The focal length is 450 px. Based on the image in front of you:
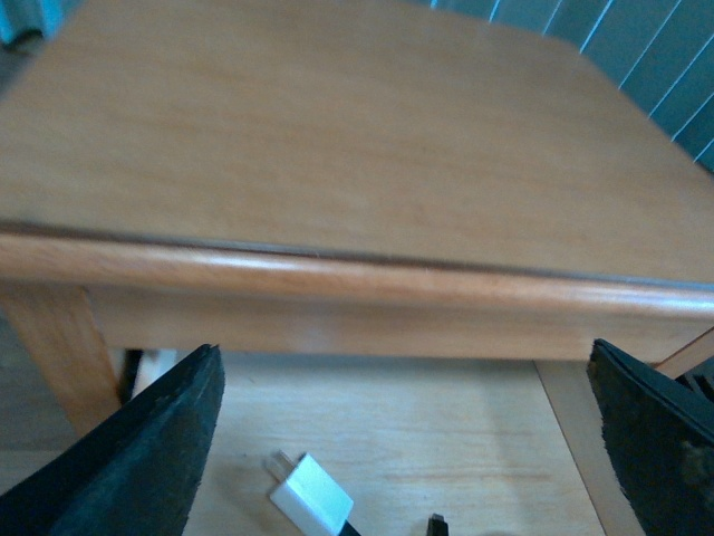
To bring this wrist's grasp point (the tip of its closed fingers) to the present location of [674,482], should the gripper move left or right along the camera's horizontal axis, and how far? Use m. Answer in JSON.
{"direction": "right", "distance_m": 0.046}

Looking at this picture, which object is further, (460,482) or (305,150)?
(460,482)

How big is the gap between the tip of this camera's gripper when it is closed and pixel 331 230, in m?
0.113

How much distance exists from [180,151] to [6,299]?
100 millimetres

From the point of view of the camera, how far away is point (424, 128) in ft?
0.978

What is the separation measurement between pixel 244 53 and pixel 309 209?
16.2 cm

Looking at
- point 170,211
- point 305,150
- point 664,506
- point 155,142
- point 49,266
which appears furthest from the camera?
point 305,150

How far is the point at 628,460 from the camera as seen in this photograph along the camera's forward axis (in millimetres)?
87

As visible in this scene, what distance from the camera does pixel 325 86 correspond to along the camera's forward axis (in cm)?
30.1

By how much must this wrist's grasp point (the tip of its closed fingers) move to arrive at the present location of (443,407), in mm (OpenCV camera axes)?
(69, 97, 294)

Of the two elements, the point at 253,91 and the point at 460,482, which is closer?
the point at 253,91

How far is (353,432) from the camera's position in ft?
1.183

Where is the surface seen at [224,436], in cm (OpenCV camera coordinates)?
(-9.9, 12.1, 33.3)

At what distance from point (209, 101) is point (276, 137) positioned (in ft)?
0.151

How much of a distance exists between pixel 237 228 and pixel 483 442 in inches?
11.92

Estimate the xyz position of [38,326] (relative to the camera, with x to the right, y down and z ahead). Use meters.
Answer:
(-0.152, 0.025, 0.211)

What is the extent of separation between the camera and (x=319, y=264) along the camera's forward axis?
19.2 cm

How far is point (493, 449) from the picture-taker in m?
0.383

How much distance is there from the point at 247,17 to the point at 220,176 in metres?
0.210

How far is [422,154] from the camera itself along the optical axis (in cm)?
27.4

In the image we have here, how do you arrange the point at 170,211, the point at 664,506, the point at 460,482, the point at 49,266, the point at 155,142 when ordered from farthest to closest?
1. the point at 460,482
2. the point at 155,142
3. the point at 170,211
4. the point at 49,266
5. the point at 664,506

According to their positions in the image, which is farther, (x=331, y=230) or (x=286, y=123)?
(x=286, y=123)

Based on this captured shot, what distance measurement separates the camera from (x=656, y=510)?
0.080 meters

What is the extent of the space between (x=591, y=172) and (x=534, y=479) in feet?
0.830

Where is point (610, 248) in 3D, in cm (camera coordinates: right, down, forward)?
(14.6, -1.5, 25.4)

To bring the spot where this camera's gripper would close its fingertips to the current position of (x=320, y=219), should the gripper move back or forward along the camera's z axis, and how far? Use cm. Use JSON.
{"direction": "forward", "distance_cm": 10.6}

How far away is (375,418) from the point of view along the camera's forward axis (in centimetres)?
37.3
